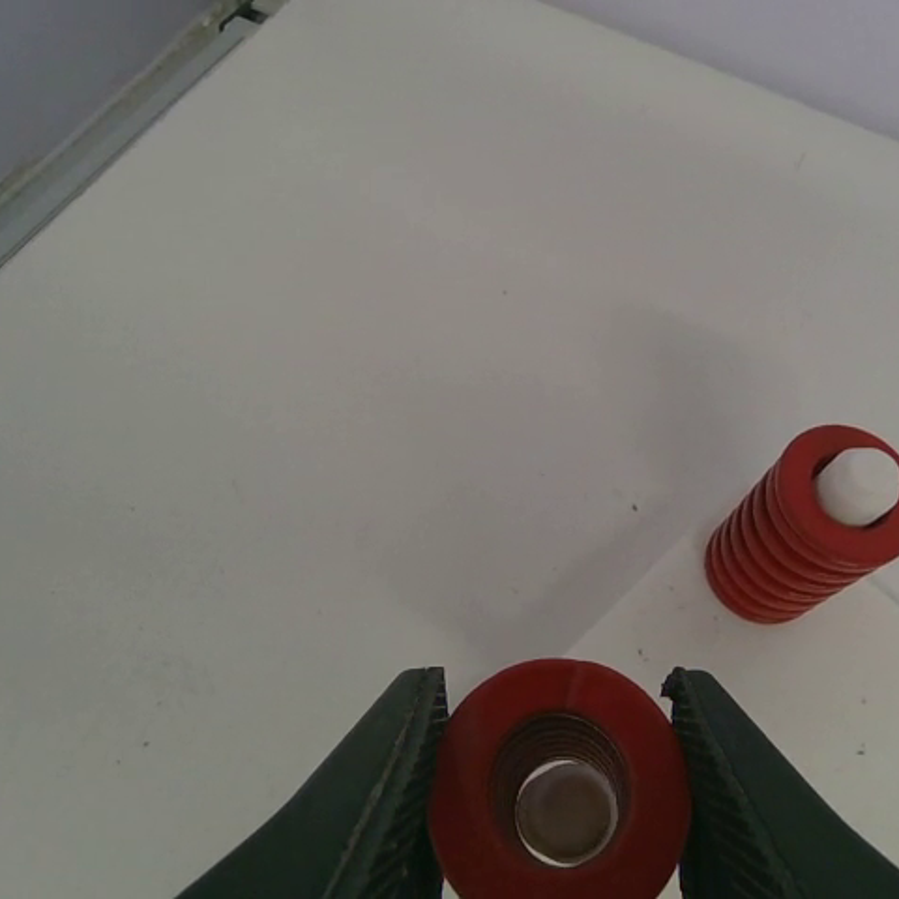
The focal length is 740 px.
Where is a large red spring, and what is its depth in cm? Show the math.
Location: (783, 557)
Opposite edges: (773, 466), (844, 585)
Apparent span = √((844 − 773)² + (585 − 466)²) = 139 px
Real span ≈ 2.9 cm
Distance = focal length × real span ÷ apparent span = 740 × 2.9 ÷ 139 = 15.4 cm
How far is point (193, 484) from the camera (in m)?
0.20
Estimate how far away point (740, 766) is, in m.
0.07
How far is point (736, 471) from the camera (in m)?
0.21
